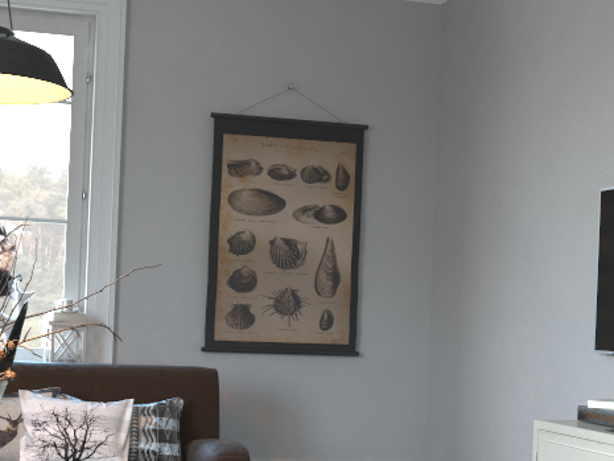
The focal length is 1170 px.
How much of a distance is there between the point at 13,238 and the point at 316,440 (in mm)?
1750

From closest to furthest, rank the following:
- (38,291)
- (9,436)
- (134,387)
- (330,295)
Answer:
(9,436), (134,387), (38,291), (330,295)

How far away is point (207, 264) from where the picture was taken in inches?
220

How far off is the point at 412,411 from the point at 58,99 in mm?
3015

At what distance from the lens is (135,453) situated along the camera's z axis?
15.0ft

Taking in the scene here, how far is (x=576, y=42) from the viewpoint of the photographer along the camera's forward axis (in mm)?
4739

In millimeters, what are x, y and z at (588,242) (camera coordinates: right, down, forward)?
(1069, 48, 4548)

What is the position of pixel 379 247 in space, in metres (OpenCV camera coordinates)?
(0.36, 0.09, 5.85)

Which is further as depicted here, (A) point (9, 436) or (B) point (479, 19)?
(B) point (479, 19)

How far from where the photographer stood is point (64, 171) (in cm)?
544

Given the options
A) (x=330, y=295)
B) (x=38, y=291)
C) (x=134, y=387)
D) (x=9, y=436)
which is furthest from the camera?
(x=330, y=295)

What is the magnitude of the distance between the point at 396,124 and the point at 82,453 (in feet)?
7.96

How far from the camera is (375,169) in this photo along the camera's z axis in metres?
5.87

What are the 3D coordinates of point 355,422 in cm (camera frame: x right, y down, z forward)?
(24, 94, 576)

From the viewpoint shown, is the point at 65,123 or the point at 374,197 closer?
the point at 65,123

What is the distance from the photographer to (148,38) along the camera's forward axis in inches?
219

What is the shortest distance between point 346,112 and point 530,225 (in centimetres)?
125

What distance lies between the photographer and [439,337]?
579 cm

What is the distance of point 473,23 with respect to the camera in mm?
5657

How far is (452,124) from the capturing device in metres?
5.81

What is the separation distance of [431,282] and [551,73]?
1405 mm

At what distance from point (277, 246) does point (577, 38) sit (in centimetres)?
172

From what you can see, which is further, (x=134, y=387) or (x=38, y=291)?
(x=38, y=291)
